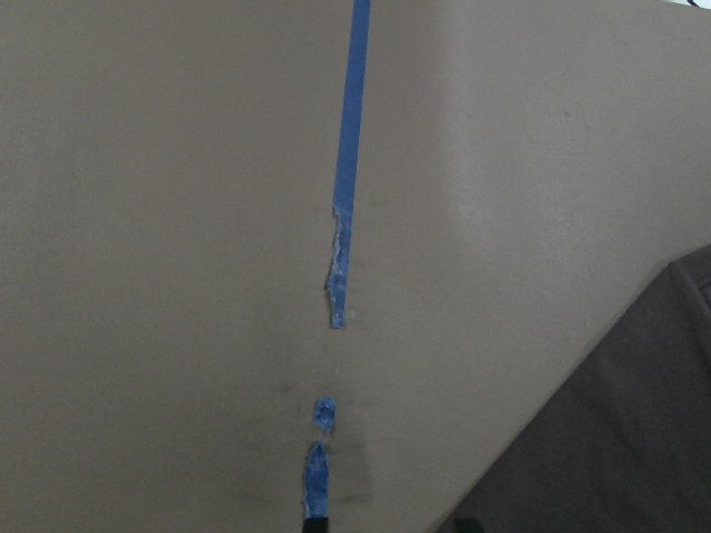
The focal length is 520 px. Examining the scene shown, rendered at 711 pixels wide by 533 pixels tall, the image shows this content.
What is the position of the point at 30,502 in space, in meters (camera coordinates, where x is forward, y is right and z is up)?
(0.179, -0.114, -0.081)

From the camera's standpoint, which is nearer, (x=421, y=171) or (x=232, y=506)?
(x=232, y=506)

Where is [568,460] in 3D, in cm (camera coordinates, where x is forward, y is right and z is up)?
(21.1, 8.7, -7.8)

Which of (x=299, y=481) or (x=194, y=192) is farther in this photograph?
(x=194, y=192)

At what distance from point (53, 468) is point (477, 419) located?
0.529 feet

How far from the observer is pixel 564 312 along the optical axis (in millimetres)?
239

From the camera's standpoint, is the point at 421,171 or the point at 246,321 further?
the point at 421,171

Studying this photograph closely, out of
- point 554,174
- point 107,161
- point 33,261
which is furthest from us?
point 554,174

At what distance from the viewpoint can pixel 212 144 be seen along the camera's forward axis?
252 millimetres

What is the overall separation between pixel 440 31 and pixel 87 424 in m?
0.275

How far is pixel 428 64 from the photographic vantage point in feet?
0.966

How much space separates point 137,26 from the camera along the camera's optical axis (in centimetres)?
27.7

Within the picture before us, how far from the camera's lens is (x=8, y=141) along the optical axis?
238 mm

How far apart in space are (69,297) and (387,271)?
0.134m

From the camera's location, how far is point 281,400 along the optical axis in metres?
0.206

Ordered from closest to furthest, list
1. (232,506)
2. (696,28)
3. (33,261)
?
(232,506), (33,261), (696,28)

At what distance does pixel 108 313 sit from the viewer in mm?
211

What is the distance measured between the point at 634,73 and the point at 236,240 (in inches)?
10.35

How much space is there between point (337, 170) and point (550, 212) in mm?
110

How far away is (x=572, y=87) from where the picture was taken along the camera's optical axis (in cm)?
30.3

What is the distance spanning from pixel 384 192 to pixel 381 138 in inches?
1.32

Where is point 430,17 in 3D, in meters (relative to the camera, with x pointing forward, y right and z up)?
(0.312, 0.045, 0.152)

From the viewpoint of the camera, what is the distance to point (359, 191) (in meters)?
0.252
